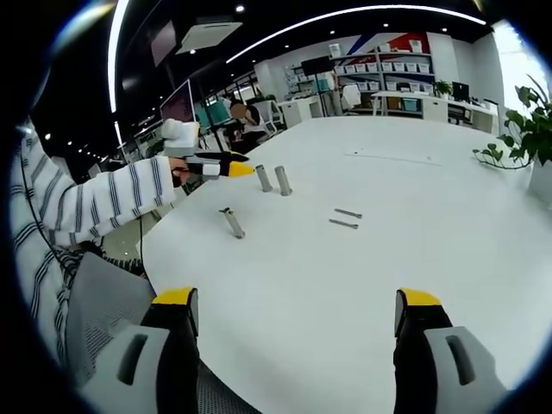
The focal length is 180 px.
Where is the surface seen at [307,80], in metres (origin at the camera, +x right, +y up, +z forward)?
(0.594, 3.967, 4.518)

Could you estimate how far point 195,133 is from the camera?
0.946 ft

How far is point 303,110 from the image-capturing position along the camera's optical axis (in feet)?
10.210

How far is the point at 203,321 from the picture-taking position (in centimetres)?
20.4

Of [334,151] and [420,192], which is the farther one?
[334,151]

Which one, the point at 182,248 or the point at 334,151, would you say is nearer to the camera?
the point at 182,248

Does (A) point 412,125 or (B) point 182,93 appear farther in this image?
(A) point 412,125

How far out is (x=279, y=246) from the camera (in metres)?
0.287

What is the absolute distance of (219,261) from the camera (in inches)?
11.48

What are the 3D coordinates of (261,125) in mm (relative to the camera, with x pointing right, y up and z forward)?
(-370, 1214, 2378)

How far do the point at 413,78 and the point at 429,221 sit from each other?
5.019m

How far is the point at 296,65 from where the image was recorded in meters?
4.387

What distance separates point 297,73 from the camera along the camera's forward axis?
4537mm

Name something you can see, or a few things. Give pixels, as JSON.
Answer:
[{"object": "striped sleeve", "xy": [112, 208]}]

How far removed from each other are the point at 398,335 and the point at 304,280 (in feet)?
0.554

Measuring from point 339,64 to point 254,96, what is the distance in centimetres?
291.4

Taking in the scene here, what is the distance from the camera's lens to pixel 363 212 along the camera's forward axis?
0.972 feet

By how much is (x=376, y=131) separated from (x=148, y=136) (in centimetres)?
619.6
